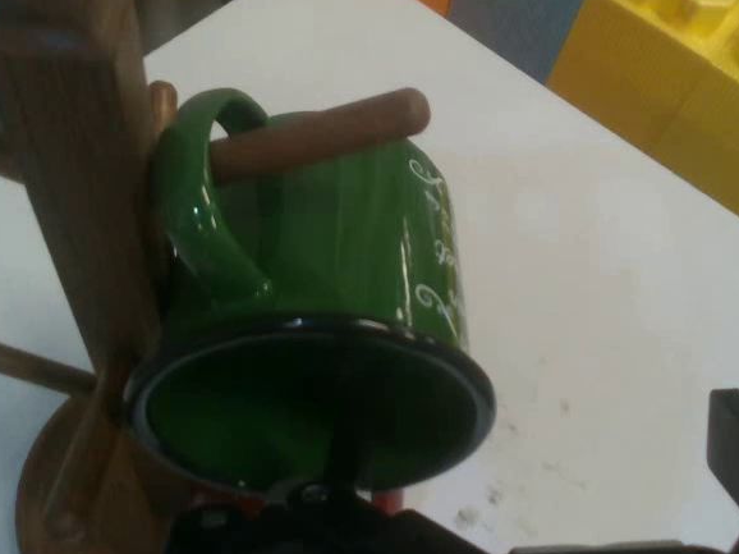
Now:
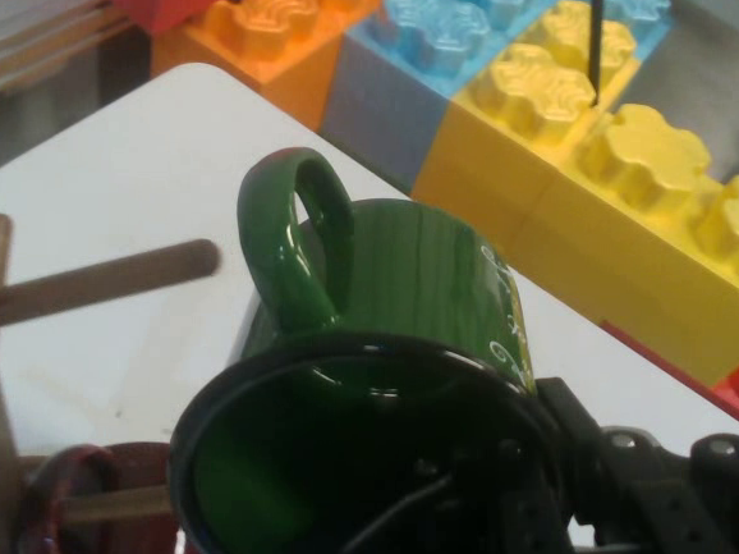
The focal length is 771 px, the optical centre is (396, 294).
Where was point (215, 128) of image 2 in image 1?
[346, 16]
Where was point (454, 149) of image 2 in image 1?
[591, 40]
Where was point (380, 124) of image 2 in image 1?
[510, 16]
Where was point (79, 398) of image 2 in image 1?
hidden
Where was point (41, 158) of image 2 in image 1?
[175, 49]
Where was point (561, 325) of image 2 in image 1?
[718, 230]
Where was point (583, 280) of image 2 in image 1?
[729, 186]
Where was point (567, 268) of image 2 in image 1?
[711, 172]
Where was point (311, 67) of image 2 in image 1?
out of view
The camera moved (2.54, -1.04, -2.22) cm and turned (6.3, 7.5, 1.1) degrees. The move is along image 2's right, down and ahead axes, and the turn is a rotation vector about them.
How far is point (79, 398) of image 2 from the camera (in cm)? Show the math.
Match in image 1: hidden, so can't triangulate
Estimated depth ~ 46.5 cm
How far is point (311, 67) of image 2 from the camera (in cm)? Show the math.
Match in image 1: out of view, so can't triangulate
Estimated depth ~ 88.1 cm
